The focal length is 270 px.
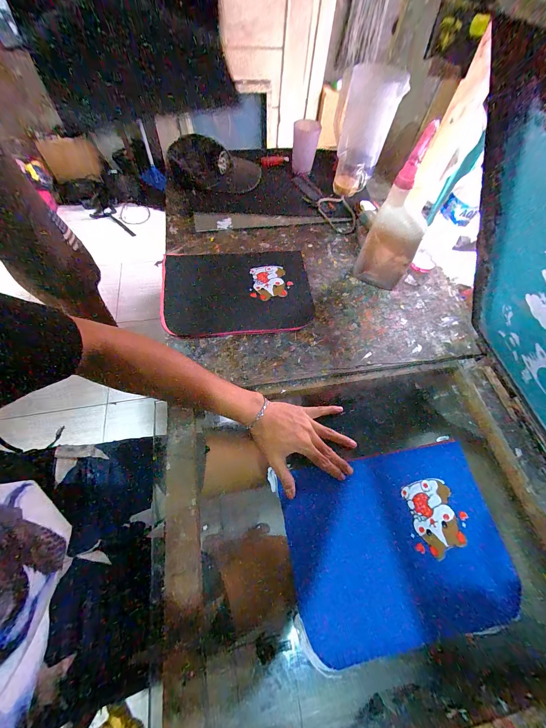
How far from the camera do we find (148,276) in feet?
4.33

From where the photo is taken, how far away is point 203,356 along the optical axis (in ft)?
1.60

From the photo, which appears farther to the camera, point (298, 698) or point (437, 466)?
point (437, 466)

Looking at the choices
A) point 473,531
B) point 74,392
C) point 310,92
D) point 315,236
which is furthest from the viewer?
point 310,92

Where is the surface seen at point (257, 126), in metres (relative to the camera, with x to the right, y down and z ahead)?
(-0.087, -1.383, 1.559)

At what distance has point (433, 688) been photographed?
12.01 inches

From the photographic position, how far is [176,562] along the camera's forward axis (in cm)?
38.6

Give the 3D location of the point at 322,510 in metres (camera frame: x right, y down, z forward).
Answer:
(0.074, 0.220, 0.401)

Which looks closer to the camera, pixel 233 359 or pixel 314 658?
pixel 314 658

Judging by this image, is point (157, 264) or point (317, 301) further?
point (157, 264)

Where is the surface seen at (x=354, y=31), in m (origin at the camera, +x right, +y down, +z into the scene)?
(0.381, -1.544, 1.245)

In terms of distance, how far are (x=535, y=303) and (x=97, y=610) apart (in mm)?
614

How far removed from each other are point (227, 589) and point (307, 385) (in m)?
0.32

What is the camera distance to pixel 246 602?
36.1 centimetres

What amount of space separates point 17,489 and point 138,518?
16.8 centimetres

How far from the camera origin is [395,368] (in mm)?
505

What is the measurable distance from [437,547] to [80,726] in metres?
0.46

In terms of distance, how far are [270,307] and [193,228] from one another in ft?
0.93

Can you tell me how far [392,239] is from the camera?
49.7 cm

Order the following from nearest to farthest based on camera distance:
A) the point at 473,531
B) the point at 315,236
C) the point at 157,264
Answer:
the point at 473,531 < the point at 315,236 < the point at 157,264

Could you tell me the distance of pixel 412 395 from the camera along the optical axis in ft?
1.59

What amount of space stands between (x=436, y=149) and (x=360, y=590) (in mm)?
981

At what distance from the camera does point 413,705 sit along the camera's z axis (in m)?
0.30
